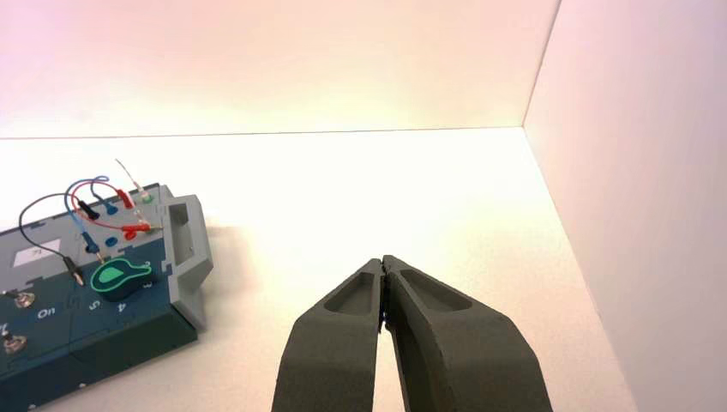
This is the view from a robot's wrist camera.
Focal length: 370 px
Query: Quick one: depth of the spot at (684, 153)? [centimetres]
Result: The spot at (684, 153) sits about 32cm away.
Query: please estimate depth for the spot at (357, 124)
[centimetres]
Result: Maybe 71cm.
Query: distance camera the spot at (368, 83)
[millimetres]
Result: It's 644mm away.
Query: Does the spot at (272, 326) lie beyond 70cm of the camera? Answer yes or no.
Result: no
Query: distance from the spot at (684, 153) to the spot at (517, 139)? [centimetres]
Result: Roughly 36cm.
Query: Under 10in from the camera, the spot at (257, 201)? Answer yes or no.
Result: no
